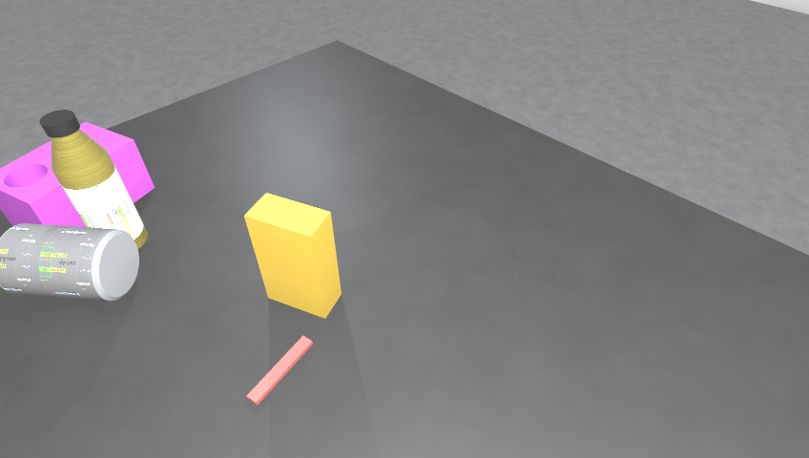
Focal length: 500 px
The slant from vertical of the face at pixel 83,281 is 21 degrees.
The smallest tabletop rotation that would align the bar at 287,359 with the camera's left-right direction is 57 degrees.
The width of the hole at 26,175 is 1.7 inches.
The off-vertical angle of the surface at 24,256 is 54 degrees.
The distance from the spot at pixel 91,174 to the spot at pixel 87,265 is 3.7 inches.
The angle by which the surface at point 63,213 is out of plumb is 0 degrees.
